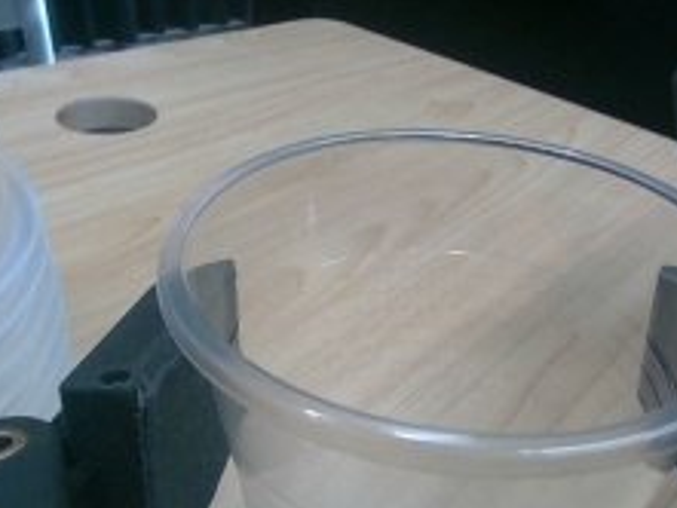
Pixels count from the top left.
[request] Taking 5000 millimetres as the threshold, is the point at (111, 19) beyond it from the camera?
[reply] no
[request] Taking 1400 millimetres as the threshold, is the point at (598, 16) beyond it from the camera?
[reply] no
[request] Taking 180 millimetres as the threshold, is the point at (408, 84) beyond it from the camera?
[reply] yes
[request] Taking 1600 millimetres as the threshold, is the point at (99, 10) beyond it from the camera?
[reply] yes
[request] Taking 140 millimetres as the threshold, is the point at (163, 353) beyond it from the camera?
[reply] no
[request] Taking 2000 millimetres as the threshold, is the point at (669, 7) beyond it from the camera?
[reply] no
